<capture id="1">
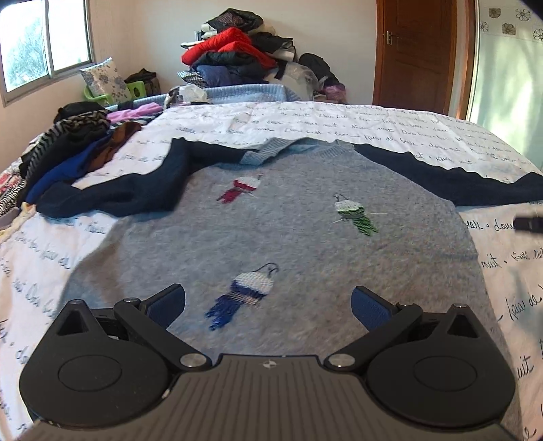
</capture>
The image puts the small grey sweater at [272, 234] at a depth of 26 cm.
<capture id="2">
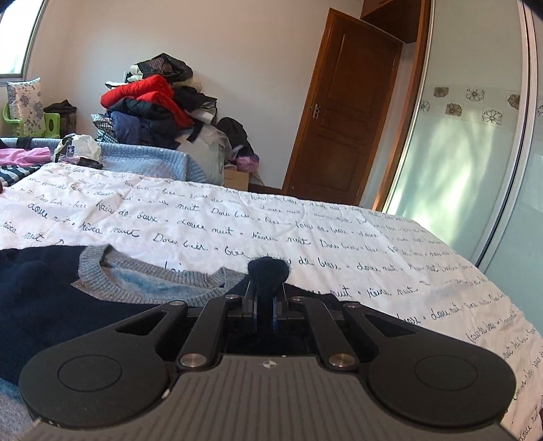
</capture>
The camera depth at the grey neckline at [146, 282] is 24 cm.
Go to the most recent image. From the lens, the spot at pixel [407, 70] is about 195 cm away.
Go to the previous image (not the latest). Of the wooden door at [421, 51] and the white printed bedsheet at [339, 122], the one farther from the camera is the wooden door.
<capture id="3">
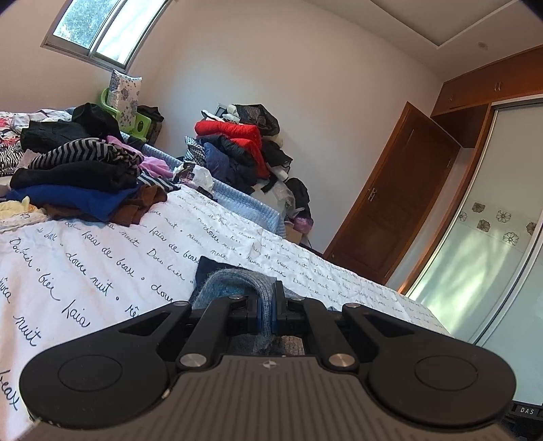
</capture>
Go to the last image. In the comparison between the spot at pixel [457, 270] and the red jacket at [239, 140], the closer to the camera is the spot at pixel [457, 270].
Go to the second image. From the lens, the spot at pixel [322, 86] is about 213 cm away.
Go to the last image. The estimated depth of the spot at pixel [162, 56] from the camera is 217 cm.
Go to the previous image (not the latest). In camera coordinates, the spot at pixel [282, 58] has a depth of 200 cm.
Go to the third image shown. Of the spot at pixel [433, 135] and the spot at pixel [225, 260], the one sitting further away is the spot at pixel [433, 135].
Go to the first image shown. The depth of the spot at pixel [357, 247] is 24 cm.
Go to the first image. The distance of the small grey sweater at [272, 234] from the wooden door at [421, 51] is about 273 cm.
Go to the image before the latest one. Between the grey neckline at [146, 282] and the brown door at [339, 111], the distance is 251 cm.
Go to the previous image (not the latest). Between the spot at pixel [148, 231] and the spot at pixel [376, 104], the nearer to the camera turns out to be the spot at pixel [148, 231].
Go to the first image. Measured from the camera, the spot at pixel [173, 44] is 201 cm away.
